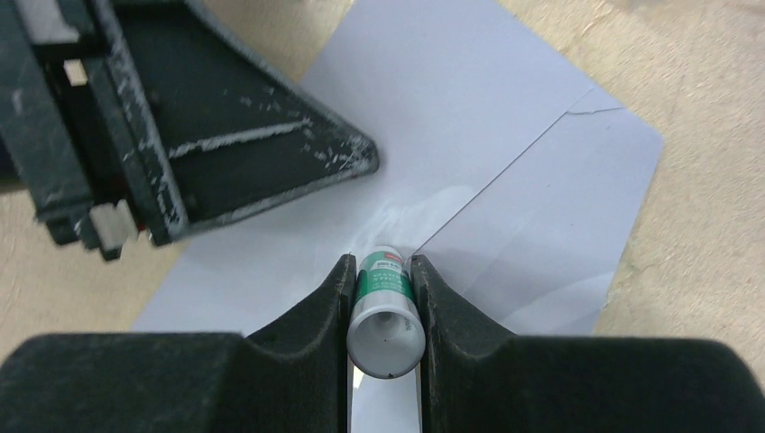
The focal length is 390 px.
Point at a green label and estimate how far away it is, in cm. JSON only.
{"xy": [384, 280], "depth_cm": 11.9}
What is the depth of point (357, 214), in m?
0.171
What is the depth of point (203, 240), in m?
0.182
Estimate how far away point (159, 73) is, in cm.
10.6
